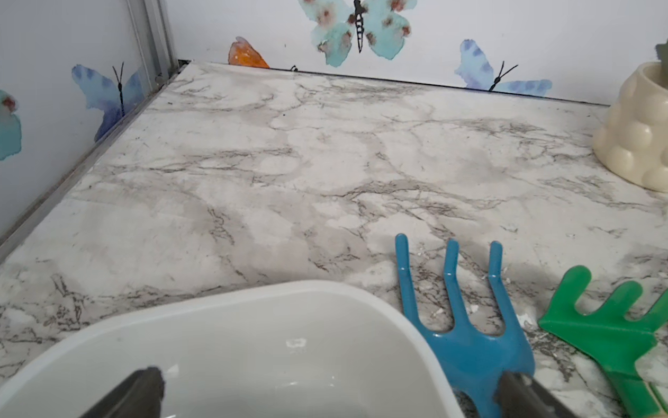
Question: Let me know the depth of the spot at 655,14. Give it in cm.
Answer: Roughly 41.1 centimeters.

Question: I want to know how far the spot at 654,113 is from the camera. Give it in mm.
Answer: Roughly 306 millimeters.

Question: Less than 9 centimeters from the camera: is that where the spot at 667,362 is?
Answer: Nope.

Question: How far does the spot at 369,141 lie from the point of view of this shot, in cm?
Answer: Roughly 35.8 centimeters.

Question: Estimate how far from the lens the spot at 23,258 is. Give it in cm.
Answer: Roughly 23.3 centimeters.

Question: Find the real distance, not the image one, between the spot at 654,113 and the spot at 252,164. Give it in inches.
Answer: Roughly 13.8 inches.

